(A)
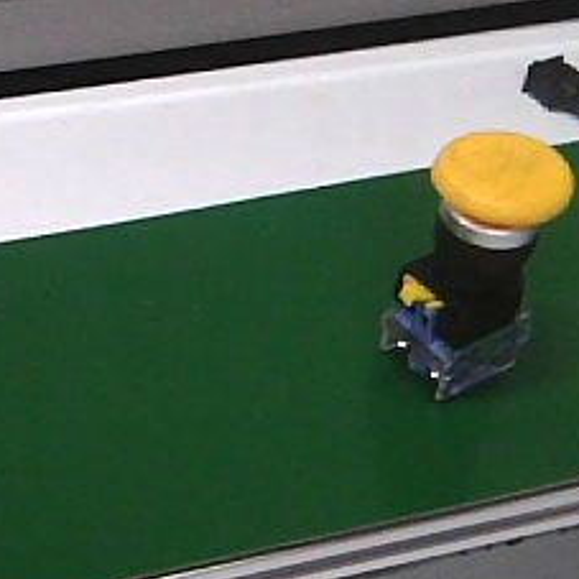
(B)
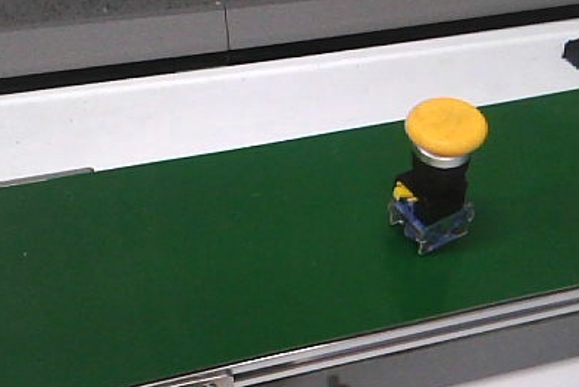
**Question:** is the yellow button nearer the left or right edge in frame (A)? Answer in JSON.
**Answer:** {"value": "right"}

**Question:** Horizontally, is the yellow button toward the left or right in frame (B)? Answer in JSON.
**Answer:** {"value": "right"}

